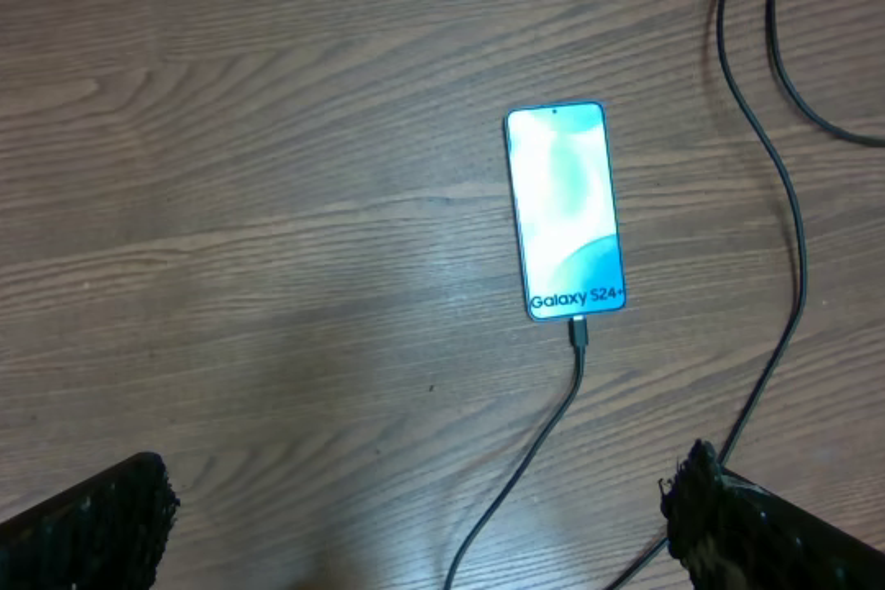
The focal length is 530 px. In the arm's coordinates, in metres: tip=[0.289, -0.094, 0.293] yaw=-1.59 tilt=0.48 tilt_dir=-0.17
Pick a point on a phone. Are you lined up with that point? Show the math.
Phone: at (554, 131)
Where the gripper would land: (395, 349)
Offset right in the picture ≈ 0.116 m
Offset up in the picture ≈ 0.163 m
Picture right, in the arm's axes = (cos(yaw), sin(yaw)) = (cos(-1.59), sin(-1.59)) = (-0.019, -1.000)
Picture up, in the arm's axes = (-sin(yaw), cos(yaw)) = (1.000, -0.019)
Move = offset right × picture right + offset up × picture up = 0.116 × (-0.019, -1.000) + 0.163 × (1.000, -0.019) = (0.161, -0.119) m
New position = tip + move = (0.289, -0.094) + (0.161, -0.119) = (0.450, -0.213) m
Length of the move = √(0.161² + (-0.119)²) = 0.200 m
Lined up (within 0.02 m)? 0.200 ≥ 0.02, so no
